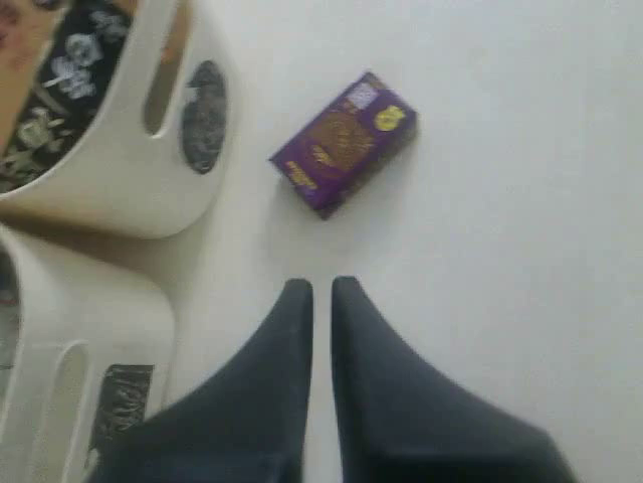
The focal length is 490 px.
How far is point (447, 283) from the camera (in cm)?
29.9
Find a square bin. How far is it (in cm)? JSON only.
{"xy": [80, 331], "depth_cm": 24.1}
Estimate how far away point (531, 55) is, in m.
0.320
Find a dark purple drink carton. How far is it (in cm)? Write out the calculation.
Location: (343, 144)
Edges: (296, 191), (396, 95)
Apparent span = sqrt((396 - 296)^2 + (191 - 95)^2) = 139 px
Physical span ≈ 8.5 cm
Depth = focal length * physical span / apparent span = 490 * 8.5 / 139 = 30.0 cm
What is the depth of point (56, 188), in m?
0.226
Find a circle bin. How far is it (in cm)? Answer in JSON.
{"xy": [131, 191], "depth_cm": 26.9}
